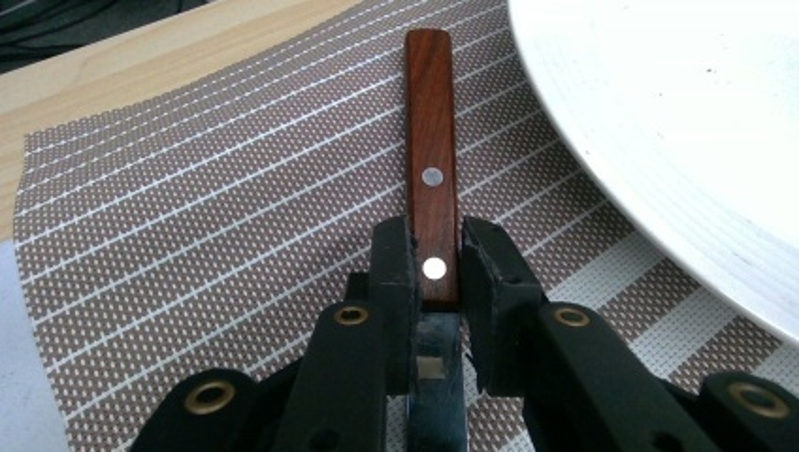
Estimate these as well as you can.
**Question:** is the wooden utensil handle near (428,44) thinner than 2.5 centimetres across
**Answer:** yes

